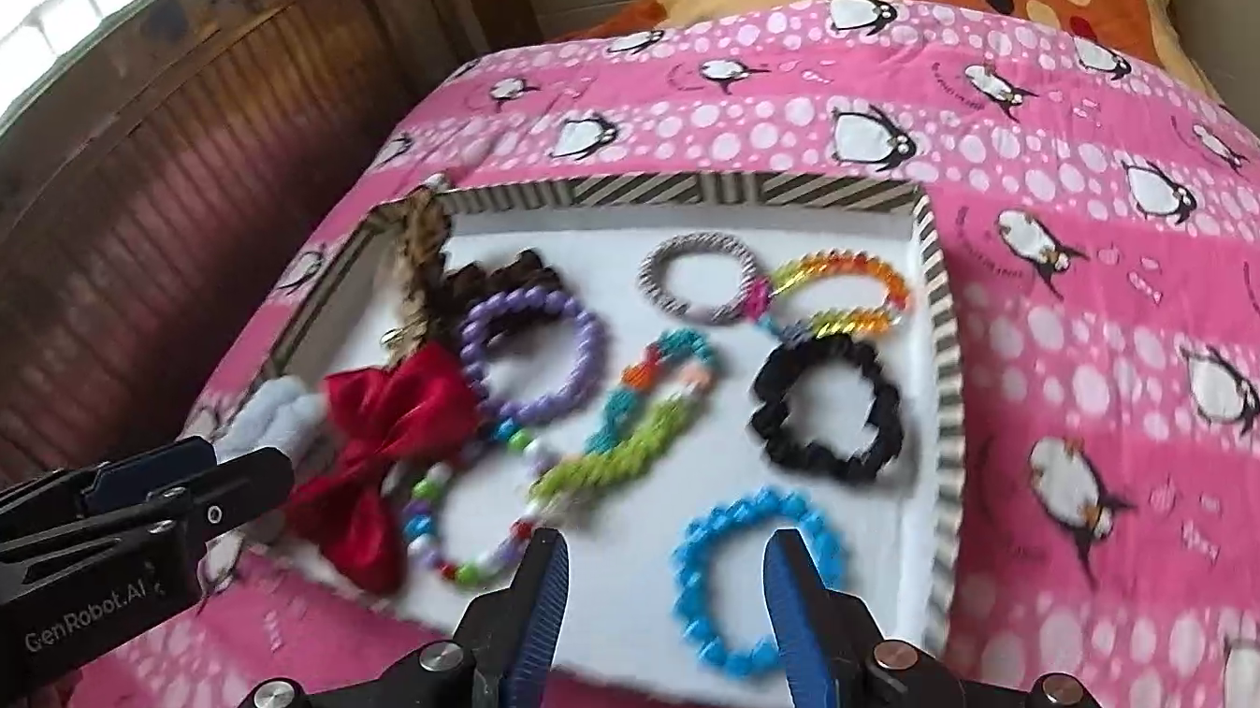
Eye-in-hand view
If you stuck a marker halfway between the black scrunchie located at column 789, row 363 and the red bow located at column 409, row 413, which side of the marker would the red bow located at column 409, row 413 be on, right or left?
Left
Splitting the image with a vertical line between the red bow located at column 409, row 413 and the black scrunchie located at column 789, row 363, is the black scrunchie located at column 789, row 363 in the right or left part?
Right
